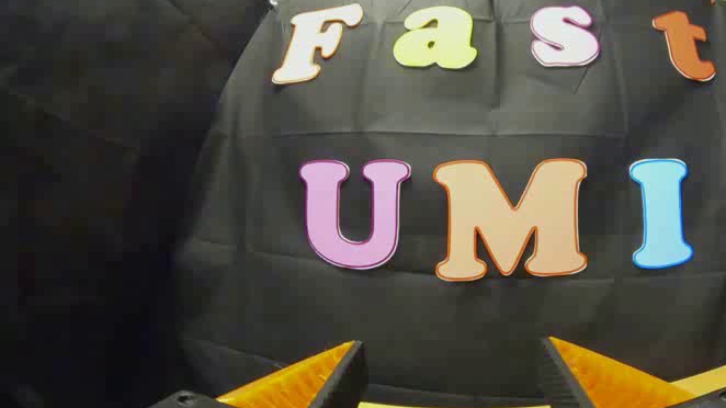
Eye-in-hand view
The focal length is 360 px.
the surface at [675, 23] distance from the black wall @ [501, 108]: 24.4 inches
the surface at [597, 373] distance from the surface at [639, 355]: 29.3 inches
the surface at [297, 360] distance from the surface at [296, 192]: 19.4 inches
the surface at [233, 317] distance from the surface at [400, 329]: 18.9 inches
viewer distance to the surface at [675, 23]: 20.6 inches
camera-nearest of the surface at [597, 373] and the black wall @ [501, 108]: the surface at [597, 373]
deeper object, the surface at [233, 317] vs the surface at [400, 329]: the surface at [233, 317]
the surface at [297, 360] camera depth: 32.0 inches
